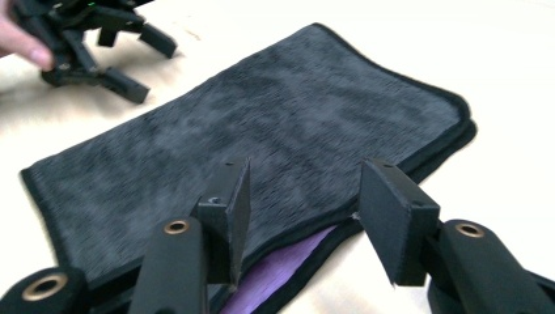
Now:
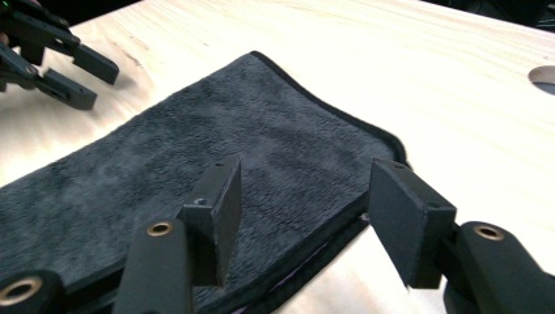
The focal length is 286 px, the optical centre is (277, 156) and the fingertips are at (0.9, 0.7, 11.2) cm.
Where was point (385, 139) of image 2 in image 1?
[448, 98]
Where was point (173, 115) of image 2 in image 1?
[245, 77]
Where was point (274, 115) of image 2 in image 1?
[338, 78]
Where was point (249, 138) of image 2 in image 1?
[318, 96]
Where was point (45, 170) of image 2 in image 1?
[138, 120]
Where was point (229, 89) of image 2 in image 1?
[294, 56]
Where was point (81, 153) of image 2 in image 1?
[166, 107]
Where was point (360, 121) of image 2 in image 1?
[421, 83]
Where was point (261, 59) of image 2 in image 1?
[323, 30]
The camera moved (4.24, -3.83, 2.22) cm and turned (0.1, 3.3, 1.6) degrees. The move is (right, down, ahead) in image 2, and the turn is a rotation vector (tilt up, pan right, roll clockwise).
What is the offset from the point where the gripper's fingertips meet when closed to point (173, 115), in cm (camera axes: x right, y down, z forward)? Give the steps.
Match in image 1: (245, 77)
Lens distortion: small
With the camera's turn undone = (245, 77) rotated by (-0.1, -3.3, -1.6) degrees = (226, 78)
Parallax in x = 226 - 173 = 53 px
Pixels from centre = 226 - 277 = -51 px
Depth = (focal length * move right - pixels from centre * move ahead) / parallax = (286 * 4.24 - (-51) * 2.22) / 53 = (1212.64 - (-113.22)) / 53 = 1325.86 / 53 = 25.0 cm
Right of the camera = (x - centre x) * depth / focal length = (173 - 277) * 25.0 / 286 = -9.1 cm
Down from the camera = (y - centre y) * depth / focal length = (115 - 156) * 25.0 / 286 = -3.6 cm
Offset = (right, down, depth) - fingertips = (-9.1, -3.6, 25.0) - (0.9, 0.7, 11.2) = (-10.0, -4.3, 13.8) cm
If I closed now, would that point be between the fingertips? no
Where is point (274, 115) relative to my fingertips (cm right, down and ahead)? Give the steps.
Match in image 1: (338, 78)
Lens distortion: small
With the camera's turn undone = (338, 78) rotated by (-0.1, -3.3, -1.6) degrees = (319, 78)
Parallax in x = 319 - 274 = 45 px
Pixels from centre = 319 - 277 = 42 px
Depth = (focal length * move right - pixels from centre * move ahead) / parallax = (286 * 4.24 - 42 * 2.22) / 45 = (1212.64 - 93.24) / 45 = 1119.4 / 45 = 24.9 cm
Right of the camera = (x - centre x) * depth / focal length = (274 - 277) * 24.9 / 286 = -0.3 cm
Down from the camera = (y - centre y) * depth / focal length = (115 - 156) * 24.9 / 286 = -3.6 cm
Offset = (right, down, depth) - fingertips = (-0.3, -3.6, 24.9) - (0.9, 0.7, 11.2) = (-1.2, -4.3, 13.7) cm
If I closed now, would that point be between the fingertips? no
